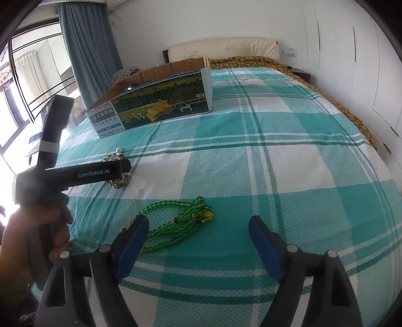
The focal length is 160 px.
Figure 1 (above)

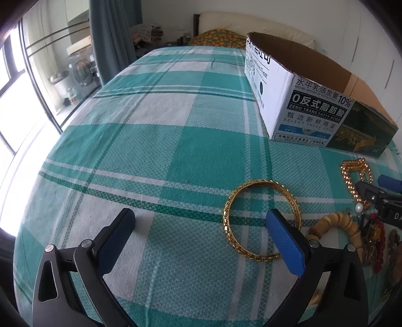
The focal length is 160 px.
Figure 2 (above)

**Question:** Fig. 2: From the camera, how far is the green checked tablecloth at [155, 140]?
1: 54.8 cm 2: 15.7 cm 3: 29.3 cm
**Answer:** 2

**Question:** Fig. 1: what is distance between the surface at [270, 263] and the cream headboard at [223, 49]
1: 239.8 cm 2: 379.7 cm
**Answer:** 1

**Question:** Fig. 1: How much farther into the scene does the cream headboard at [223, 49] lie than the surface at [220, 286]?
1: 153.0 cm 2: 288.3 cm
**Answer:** 1

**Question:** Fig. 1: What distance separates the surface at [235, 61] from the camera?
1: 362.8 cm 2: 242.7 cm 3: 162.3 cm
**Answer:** 3

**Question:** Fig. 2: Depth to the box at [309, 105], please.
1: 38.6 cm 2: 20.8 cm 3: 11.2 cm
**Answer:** 3

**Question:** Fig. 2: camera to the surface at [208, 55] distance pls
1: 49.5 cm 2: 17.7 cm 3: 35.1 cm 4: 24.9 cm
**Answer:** 3

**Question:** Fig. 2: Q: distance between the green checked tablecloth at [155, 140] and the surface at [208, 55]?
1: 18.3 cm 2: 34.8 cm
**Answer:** 2

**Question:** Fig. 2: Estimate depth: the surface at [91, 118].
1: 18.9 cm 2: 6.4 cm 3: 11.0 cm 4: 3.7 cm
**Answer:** 1

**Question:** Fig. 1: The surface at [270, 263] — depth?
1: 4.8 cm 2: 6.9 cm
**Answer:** 2

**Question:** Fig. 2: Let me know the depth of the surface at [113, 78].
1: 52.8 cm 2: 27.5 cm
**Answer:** 2

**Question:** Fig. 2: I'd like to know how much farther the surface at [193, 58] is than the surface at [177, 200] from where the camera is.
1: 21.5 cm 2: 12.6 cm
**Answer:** 1

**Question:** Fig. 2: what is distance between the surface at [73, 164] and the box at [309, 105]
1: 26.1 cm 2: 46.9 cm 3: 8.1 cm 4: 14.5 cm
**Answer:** 1

